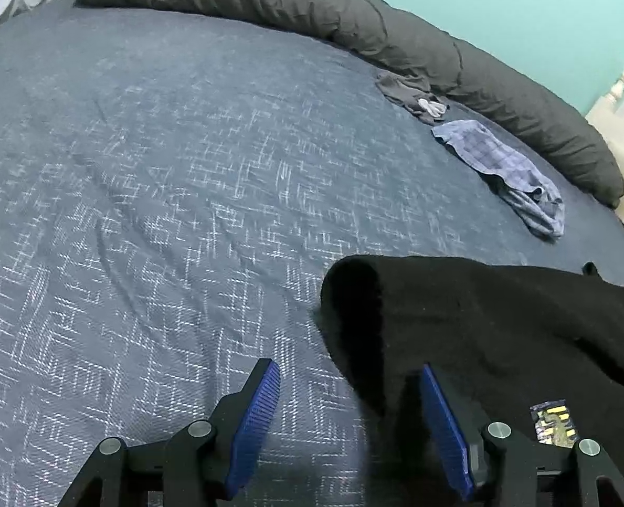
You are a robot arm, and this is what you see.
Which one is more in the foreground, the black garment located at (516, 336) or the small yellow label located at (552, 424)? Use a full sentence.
Measured from the camera, the closer of the black garment located at (516, 336) and the small yellow label located at (552, 424) is the small yellow label.
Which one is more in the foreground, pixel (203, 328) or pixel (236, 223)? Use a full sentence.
Measured from the camera, the closer of pixel (203, 328) and pixel (236, 223) is pixel (203, 328).
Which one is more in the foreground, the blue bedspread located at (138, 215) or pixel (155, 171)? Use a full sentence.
Measured from the camera, the closer of the blue bedspread located at (138, 215) and pixel (155, 171) is the blue bedspread located at (138, 215).
